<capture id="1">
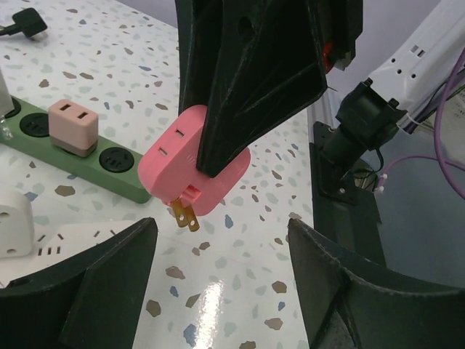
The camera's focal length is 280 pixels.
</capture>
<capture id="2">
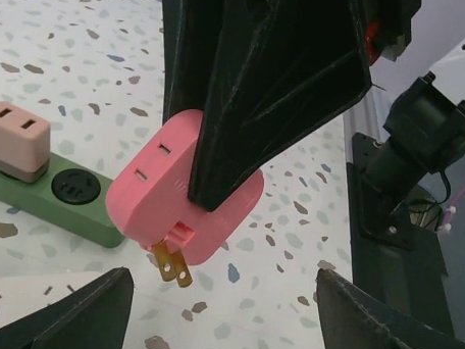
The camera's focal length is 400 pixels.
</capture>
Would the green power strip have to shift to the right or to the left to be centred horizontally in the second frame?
right
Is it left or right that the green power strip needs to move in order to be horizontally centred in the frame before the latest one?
right
